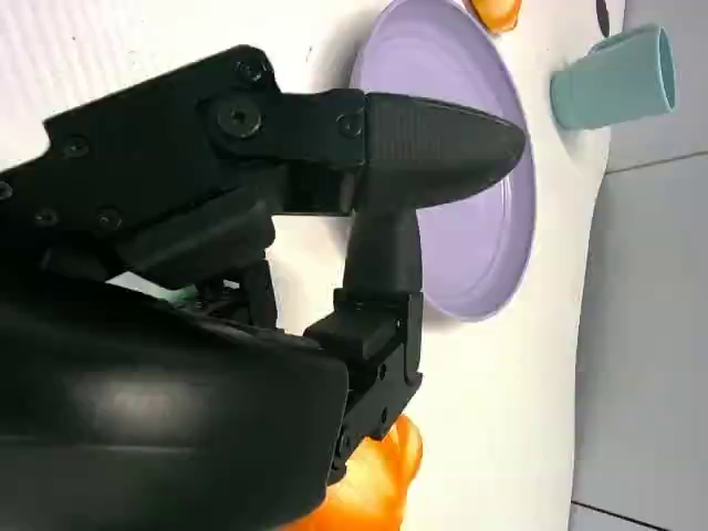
Query: In this picture, how far from the camera is the point at <341, 238>? Reply in plain English.
Result: From where the picture was taken, the point at <341, 238> is about 22.8 centimetres away.
